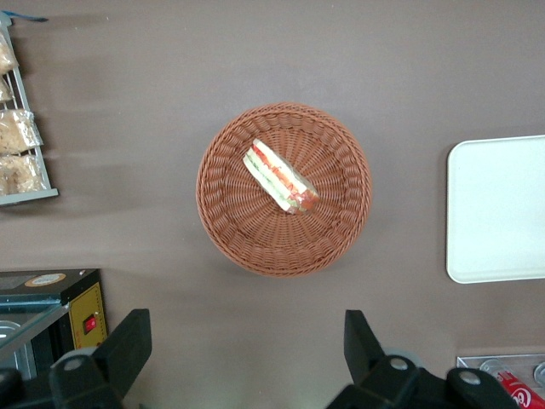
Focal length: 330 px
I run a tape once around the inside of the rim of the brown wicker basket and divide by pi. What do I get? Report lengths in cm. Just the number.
27.5
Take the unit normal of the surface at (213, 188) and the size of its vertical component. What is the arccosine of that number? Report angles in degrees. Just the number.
56
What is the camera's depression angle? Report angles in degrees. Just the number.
81
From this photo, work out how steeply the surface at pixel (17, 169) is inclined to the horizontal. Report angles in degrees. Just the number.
12
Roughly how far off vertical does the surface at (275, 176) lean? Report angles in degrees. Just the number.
48
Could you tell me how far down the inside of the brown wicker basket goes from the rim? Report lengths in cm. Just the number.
4.7
